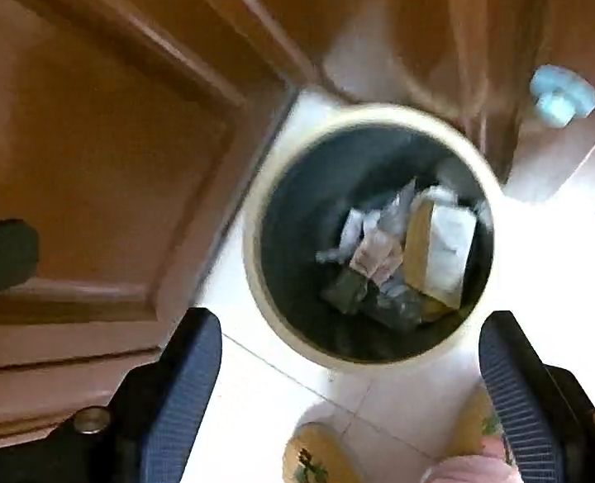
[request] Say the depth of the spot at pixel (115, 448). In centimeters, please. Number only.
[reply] 7.4
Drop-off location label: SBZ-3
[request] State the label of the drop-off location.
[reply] SBZ-3
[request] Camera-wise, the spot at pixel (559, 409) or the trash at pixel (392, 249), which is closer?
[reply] spot at pixel (559, 409)
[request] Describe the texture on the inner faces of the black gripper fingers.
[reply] They are covered in fine parallel ridges.
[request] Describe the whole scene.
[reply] The camera looks down into a round, dark bin with a pale rim, which holds some crumpled litter and a small box. It stands on a light tiled floor beside brown wooden panels. Black gripper fingers show at both sides, and yellowish slippers are visible near the bottom.
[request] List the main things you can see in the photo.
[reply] A bin with trash, brown wooden panels, slippers, gripper fingers, tiled floor
